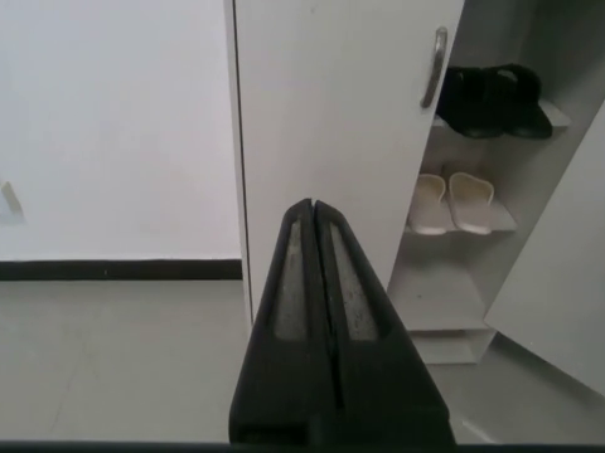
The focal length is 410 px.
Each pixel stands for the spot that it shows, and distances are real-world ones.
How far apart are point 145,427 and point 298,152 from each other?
0.646m

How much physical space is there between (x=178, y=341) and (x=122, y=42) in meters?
0.641

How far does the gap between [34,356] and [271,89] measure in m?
0.841

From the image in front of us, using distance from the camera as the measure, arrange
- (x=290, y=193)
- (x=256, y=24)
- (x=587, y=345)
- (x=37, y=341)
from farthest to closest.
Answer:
(x=37, y=341), (x=587, y=345), (x=290, y=193), (x=256, y=24)

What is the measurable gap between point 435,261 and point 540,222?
0.329 metres

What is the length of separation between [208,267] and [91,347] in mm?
329

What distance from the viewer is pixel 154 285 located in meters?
1.060

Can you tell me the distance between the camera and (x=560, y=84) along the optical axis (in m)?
0.660

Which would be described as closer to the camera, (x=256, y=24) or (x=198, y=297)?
(x=256, y=24)

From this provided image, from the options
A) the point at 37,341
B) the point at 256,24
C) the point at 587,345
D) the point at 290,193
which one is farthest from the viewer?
the point at 37,341

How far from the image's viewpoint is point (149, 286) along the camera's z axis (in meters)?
1.056

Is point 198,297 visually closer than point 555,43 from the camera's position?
No

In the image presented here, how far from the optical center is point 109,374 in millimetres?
877

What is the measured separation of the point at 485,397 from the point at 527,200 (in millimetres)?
446

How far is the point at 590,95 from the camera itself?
59.3 centimetres

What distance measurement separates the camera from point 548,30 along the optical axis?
0.687 m

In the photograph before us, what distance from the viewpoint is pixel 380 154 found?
558mm

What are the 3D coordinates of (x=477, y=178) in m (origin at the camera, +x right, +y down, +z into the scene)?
(0.358, -0.100, 0.873)

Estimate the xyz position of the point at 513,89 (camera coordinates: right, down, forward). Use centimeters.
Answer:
(32.9, -21.4, 66.3)

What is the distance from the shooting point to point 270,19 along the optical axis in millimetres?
437

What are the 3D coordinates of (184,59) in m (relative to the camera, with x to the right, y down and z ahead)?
(-0.212, -0.299, 0.728)

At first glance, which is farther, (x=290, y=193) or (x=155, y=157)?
(x=155, y=157)

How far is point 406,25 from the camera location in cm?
45.7
